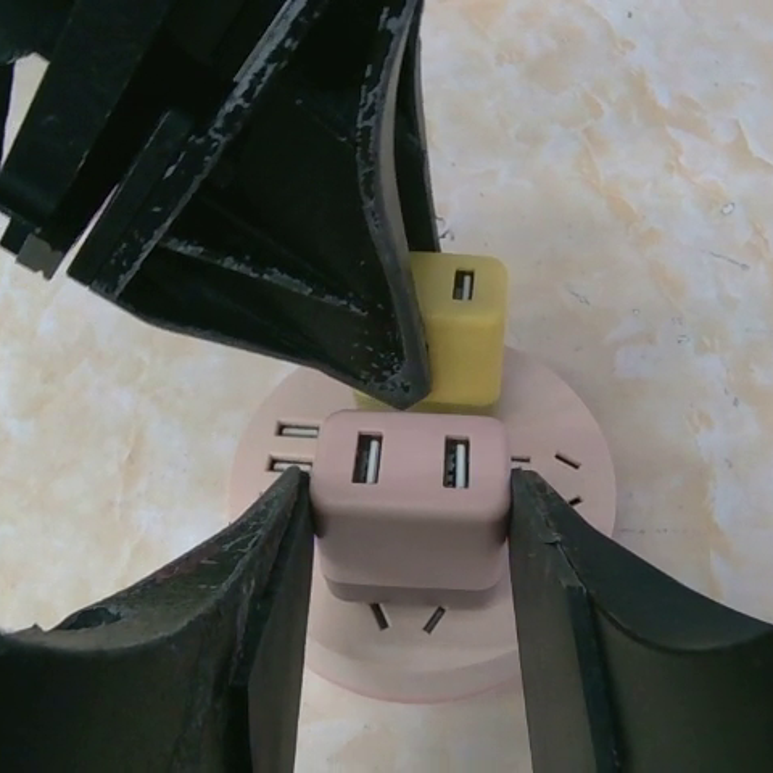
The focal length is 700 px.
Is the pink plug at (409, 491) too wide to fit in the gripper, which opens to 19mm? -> Yep
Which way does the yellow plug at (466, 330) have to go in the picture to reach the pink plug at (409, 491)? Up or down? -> Down
